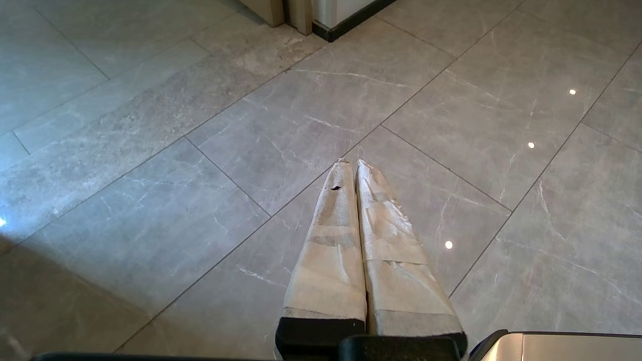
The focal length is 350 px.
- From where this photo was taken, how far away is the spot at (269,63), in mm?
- 1171 mm
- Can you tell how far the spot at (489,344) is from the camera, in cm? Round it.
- 44 cm
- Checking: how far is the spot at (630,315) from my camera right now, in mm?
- 707 mm
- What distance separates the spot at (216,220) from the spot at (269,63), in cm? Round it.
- 60 cm
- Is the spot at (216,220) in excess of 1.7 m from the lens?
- No
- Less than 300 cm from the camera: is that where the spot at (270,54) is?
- Yes
